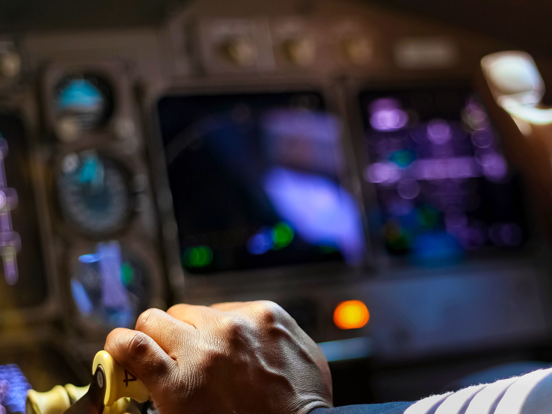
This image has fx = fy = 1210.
**Question:** Can you estimate how wide the blue display screen at (257, 181) actually is, in cm? Tell me briefly.
**Answer:** 19.2 cm, roughly.

**Question:** What depth would a depth sensor at the camera report for the instrument dial at (93, 193), in cm? Tell me briefly.
**Answer:** It's 100.6 cm away.

**Question:** More than 3.2 cm wide: is that true of the round gauge at (110, 284)?
**Answer:** yes

**Question:** For a two-finger grasp, how wide is the instrument dial at (93, 193), in cm? Tell me briefly.
**Answer:** About 7.3 cm, judging by the image.

